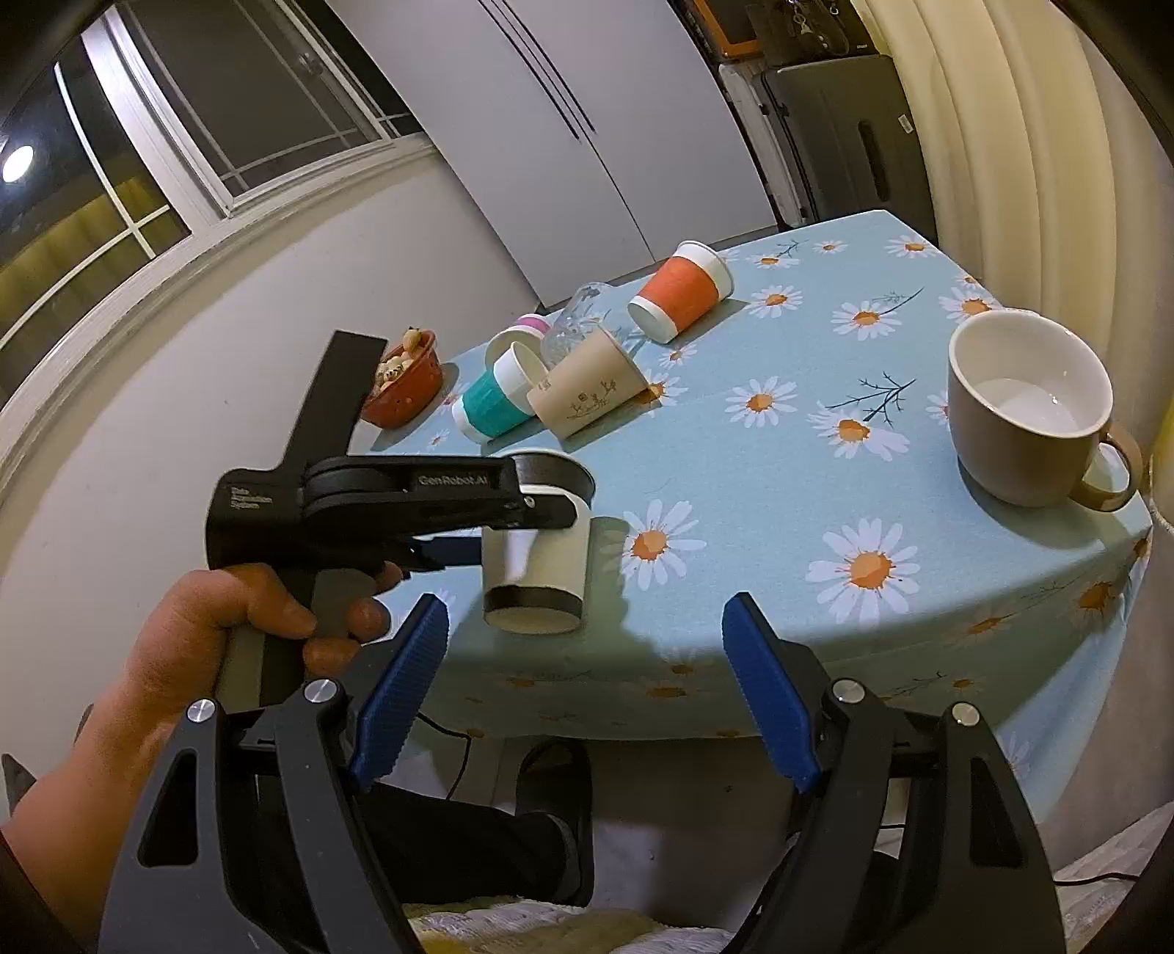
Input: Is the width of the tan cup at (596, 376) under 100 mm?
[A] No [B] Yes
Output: [B]
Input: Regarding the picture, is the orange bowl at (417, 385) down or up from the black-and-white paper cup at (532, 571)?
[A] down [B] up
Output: [B]
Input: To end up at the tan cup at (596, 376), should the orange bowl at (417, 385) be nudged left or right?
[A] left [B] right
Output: [B]
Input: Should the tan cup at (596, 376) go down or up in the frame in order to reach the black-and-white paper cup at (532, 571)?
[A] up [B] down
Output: [B]
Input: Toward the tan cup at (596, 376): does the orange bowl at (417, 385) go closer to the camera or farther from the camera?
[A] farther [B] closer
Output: [B]
